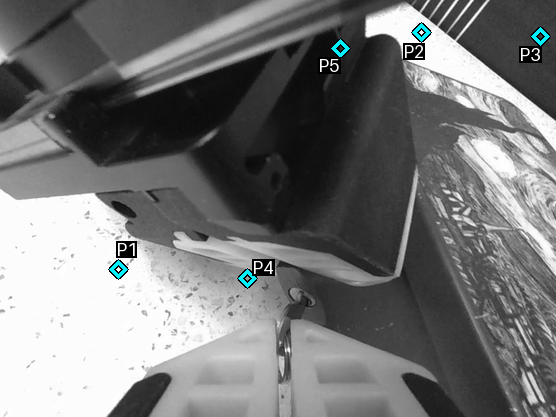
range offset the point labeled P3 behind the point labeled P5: 38 centimeters
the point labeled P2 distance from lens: 46 centimeters
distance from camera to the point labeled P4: 16 centimeters
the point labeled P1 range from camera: 14 centimeters
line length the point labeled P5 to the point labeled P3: 55 centimeters
